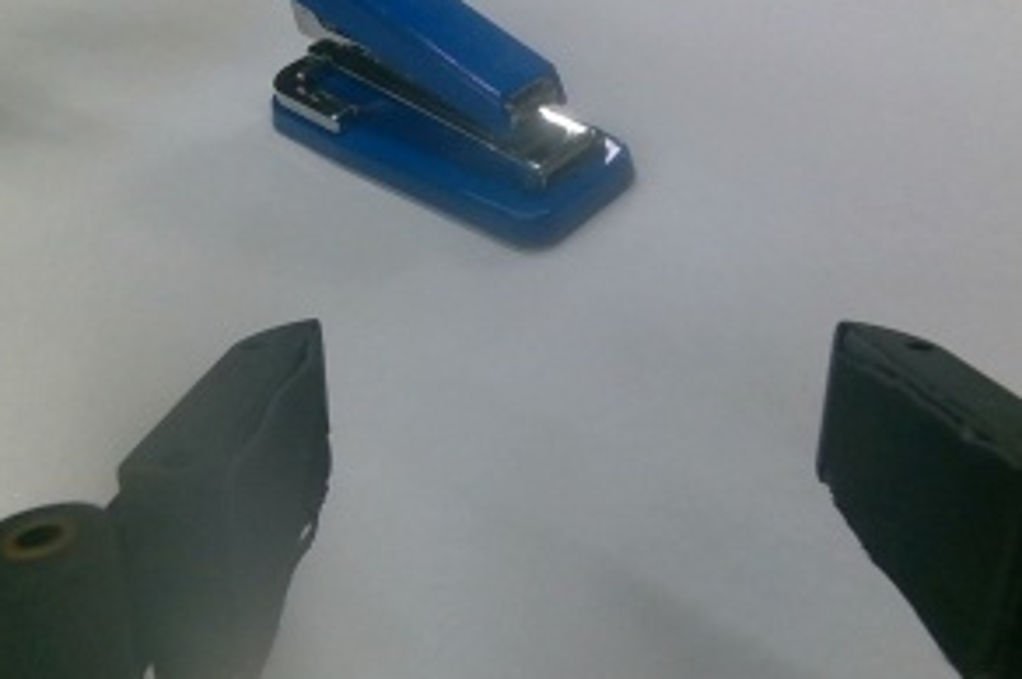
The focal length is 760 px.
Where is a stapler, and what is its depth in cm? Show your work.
Location: (418, 96)
Endpoints: (390, 183), (474, 14)
Size in the image = sqrt((474 - 390)^2 + (183 - 14)^2) = 189 px
True size ≈ 5.6 cm
Depth = focal length * true size / size in the image = 760 * 5.6 / 189 = 22.5 cm
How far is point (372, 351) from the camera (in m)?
0.195
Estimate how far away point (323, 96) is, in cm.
25.9
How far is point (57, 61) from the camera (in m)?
0.345
